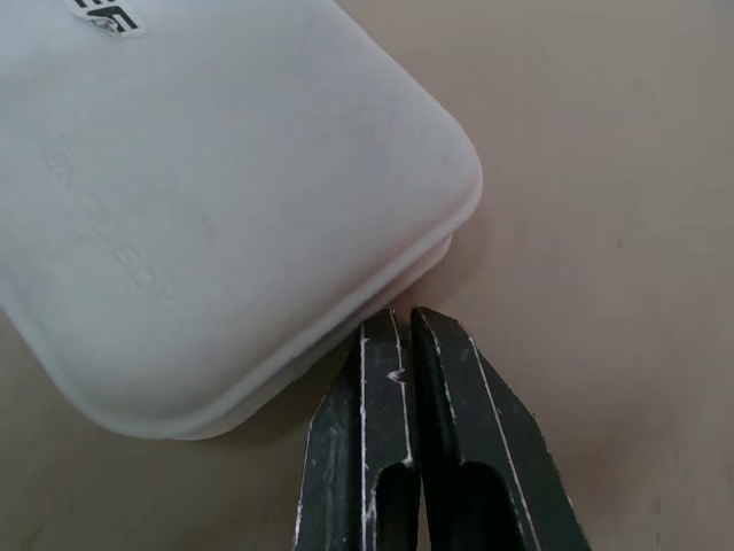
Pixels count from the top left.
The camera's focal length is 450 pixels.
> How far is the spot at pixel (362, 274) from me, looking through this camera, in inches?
3.2 inches.
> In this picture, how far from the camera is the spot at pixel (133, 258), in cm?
7.8 centimeters.
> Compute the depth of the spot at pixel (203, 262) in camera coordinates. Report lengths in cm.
7.8 centimeters.
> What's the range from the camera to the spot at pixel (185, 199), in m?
0.084 meters.
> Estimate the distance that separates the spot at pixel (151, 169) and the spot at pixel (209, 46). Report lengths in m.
0.034 meters.
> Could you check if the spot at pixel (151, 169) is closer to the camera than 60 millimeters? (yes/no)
No.
